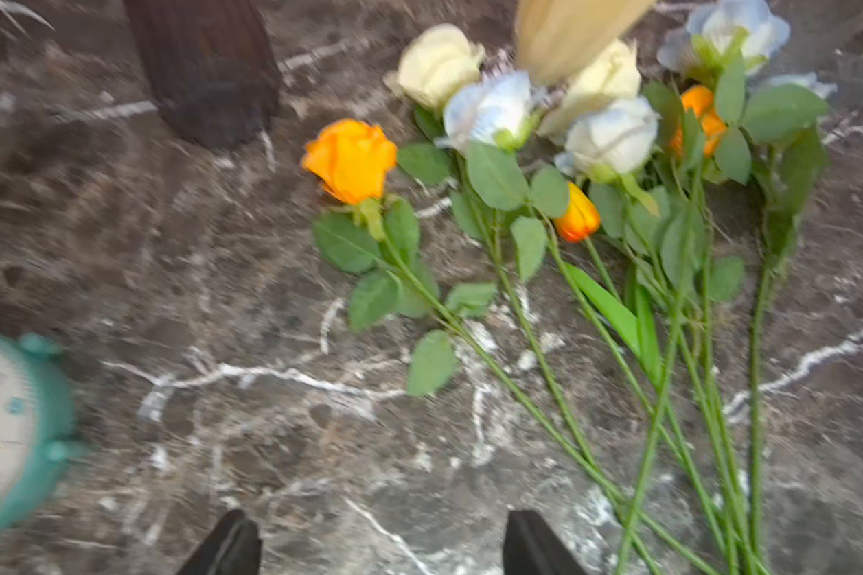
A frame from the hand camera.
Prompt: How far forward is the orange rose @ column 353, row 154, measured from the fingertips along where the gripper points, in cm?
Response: approx. 28.1 cm

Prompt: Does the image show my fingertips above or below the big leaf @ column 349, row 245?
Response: below

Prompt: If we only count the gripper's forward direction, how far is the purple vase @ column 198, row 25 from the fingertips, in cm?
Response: approx. 24.7 cm

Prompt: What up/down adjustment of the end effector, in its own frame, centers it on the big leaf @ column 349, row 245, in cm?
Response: 6.1 cm down

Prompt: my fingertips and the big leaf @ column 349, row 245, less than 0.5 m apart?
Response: yes

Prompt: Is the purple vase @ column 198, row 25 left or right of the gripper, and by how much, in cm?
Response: 11.0 cm left

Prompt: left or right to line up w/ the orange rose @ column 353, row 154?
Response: left

